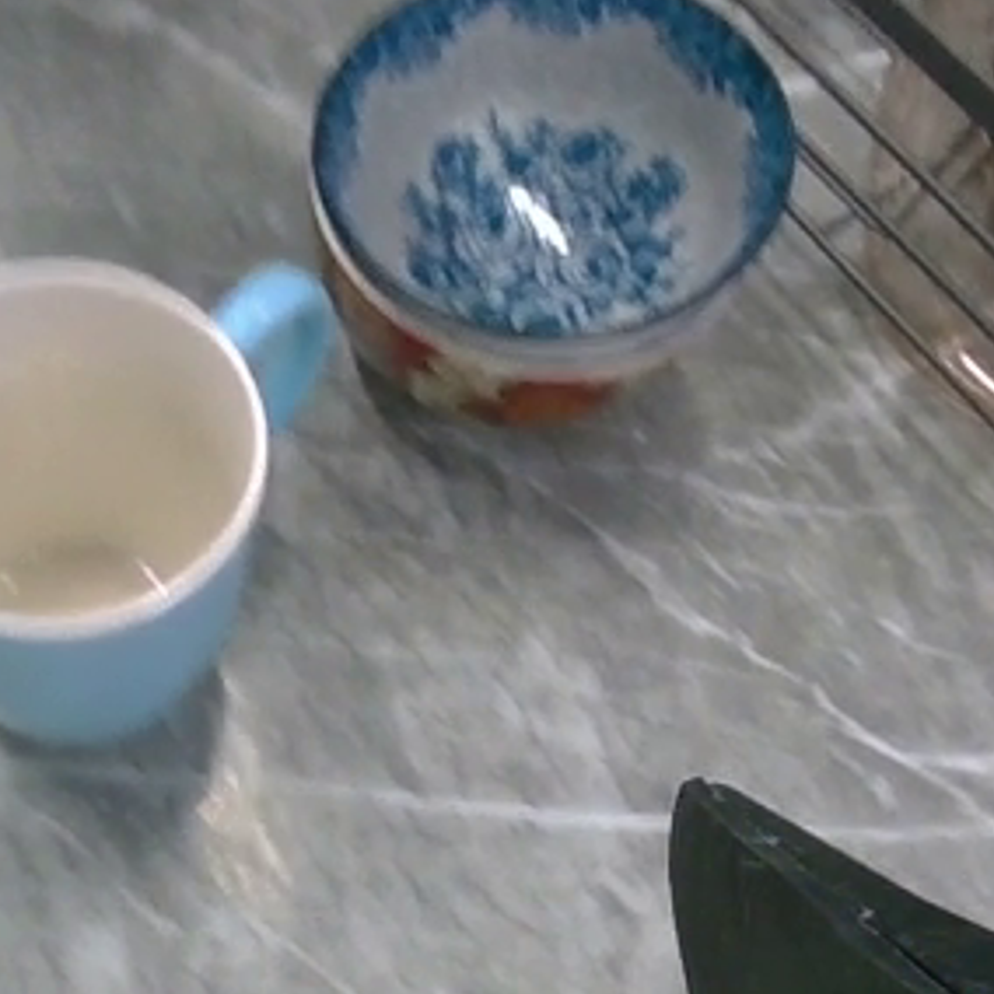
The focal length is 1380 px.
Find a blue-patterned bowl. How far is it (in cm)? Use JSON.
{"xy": [554, 145], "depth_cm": 38.9}
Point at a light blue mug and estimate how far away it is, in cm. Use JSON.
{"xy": [57, 425], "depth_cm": 31.6}
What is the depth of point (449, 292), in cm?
37.5
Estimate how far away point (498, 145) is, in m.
0.390
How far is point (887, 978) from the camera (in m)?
0.092
